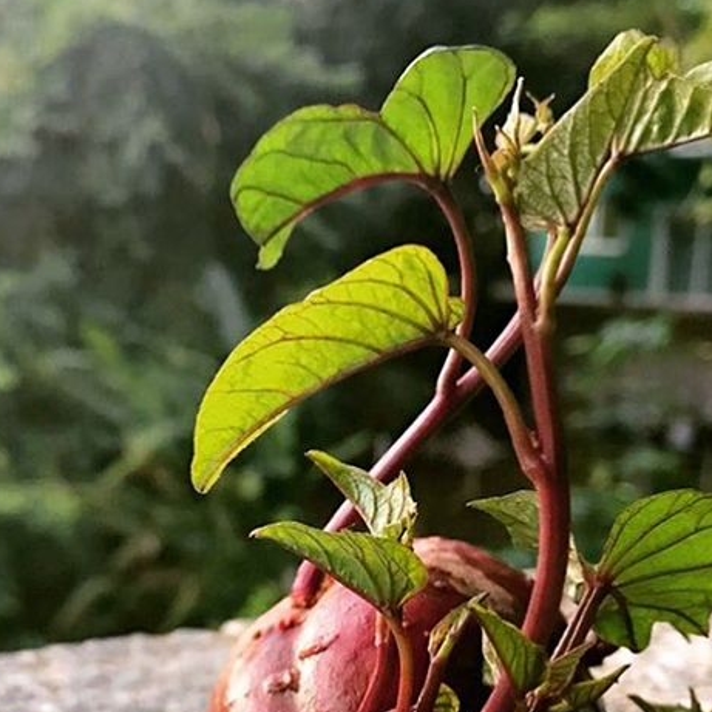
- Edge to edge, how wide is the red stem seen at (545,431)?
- approx. 0.5 cm
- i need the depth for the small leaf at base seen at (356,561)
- approx. 37.3 cm
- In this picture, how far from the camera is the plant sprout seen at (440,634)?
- approx. 38.3 cm
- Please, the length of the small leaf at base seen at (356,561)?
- approx. 3.2 cm
